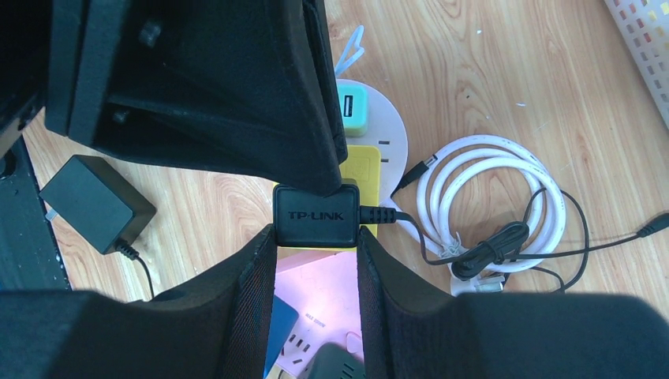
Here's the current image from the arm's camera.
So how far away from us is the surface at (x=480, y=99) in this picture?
26.1 centimetres
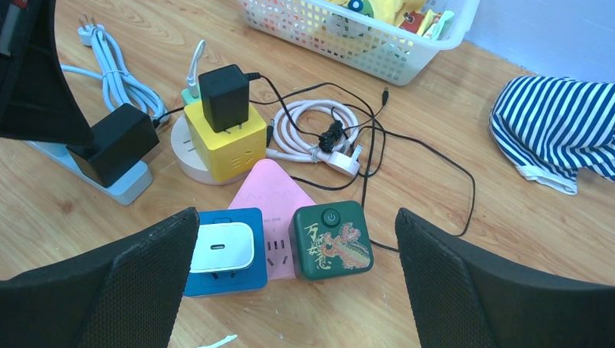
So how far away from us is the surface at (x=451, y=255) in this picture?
9.0 centimetres
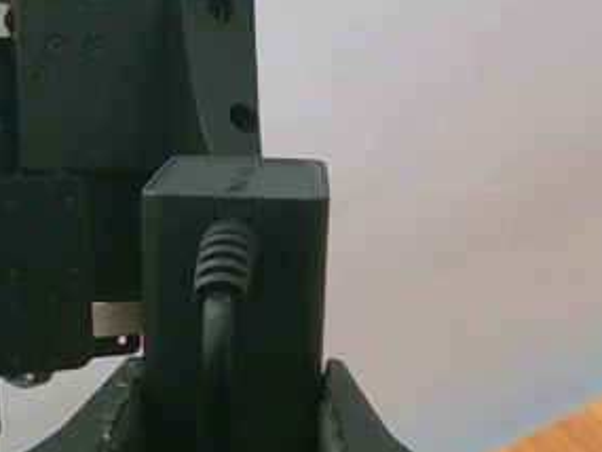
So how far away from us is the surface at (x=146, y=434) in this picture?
12.7 centimetres
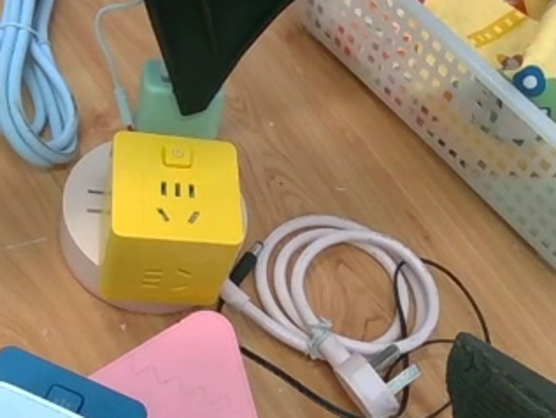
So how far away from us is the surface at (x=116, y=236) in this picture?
32.1 centimetres
